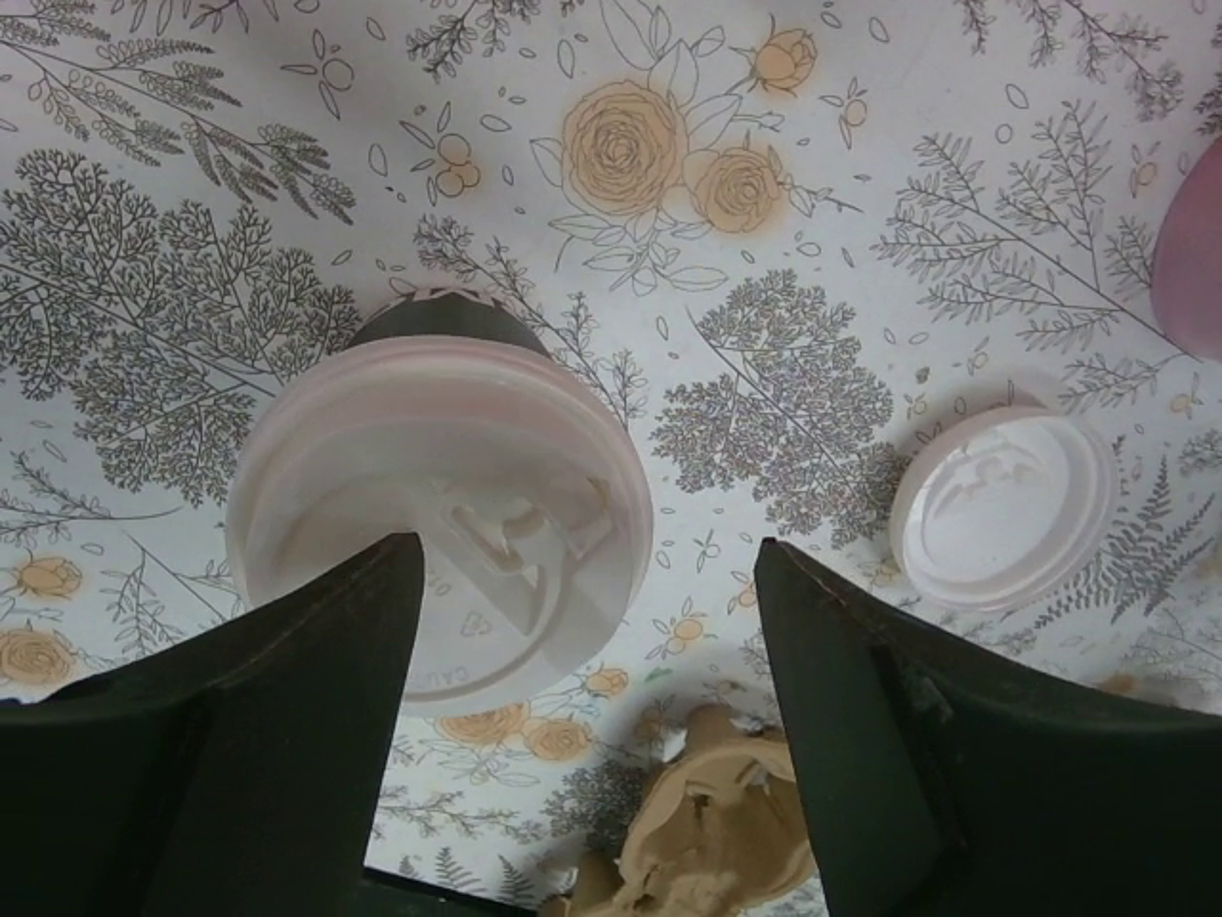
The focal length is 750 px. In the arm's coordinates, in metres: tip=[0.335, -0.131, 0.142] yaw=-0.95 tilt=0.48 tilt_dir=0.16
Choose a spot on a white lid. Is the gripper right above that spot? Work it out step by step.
White lid: pixel (1003, 507)
Going straight down, the gripper lands at: (586, 547)
Offset right in the picture ~ 0.199 m
Offset up in the picture ~ -0.069 m, ignoring height (the point only appears above the landing spot because of the viewpoint)
Picture right, in the arm's axes = (cos(yaw), sin(yaw)) = (cos(-0.95), sin(-0.95)) = (0.582, -0.813)
Picture up, in the arm's axes = (-sin(yaw), cos(yaw)) = (0.813, 0.582)
Move = offset right * picture right + offset up * picture up = 0.199 * (0.582, -0.813) + (-0.069) * (0.813, 0.582) = (0.060, -0.202) m
Target = tip + move = (0.335, -0.131) + (0.060, -0.202) = (0.395, -0.333) m
Length of the move = sqrt(0.060**2 + (-0.202)**2) = 0.211 m
Lined up (within 0.02 m)? 0.211 >= 0.02, so no
